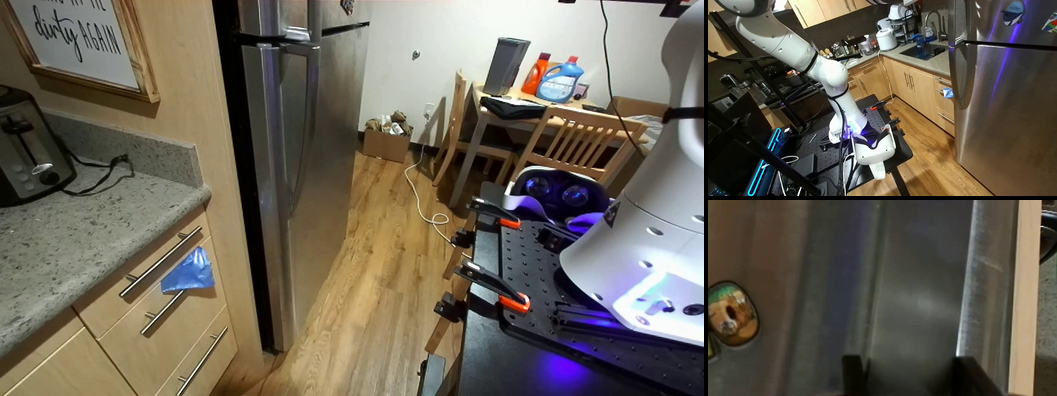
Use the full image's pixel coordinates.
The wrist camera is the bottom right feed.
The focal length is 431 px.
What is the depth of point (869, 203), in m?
0.23
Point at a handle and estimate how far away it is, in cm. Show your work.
Location: (925, 256)
Edge pixels: (872, 291), (962, 301)
Size in pixels = sqrt((962 - 872)**2 + (301 - 291)**2) = 91 px
True size ~ 3.7 cm
Depth = focal length * true size / size in pixels = 431 * 3.7 / 91 = 17.5 cm
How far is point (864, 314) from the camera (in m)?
0.22
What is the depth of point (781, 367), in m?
0.21
